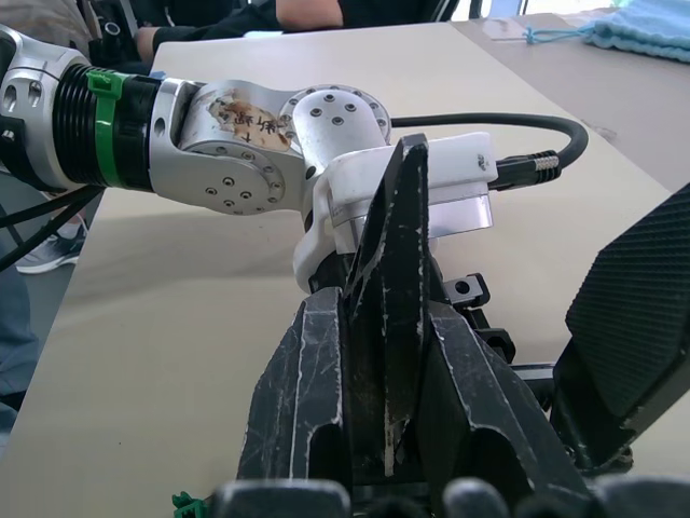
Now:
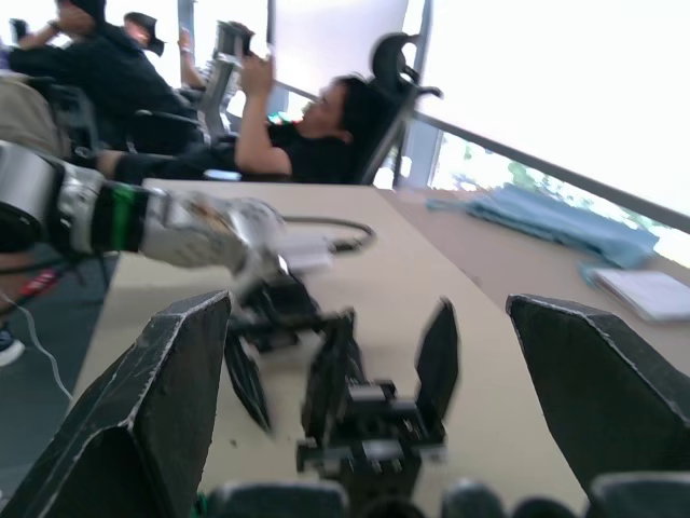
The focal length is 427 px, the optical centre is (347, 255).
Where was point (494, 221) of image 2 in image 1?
[628, 50]
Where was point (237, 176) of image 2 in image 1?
[279, 34]
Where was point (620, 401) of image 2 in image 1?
on the gripper
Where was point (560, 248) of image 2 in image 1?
out of view
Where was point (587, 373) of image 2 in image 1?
on the gripper
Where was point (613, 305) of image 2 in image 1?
out of view
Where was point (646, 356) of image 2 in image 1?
on the gripper
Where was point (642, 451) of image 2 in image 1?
on the gripper
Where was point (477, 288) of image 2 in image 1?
[612, 150]
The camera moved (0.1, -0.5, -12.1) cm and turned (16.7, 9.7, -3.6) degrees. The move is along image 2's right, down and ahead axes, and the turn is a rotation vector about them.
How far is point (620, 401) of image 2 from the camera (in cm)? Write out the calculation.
Same point in image 1: it moves with the camera, so can't triangulate
Depth: about 6.7 cm
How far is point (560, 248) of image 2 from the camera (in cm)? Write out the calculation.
Same point in image 1: out of view, so can't triangulate
Depth: about 65.0 cm
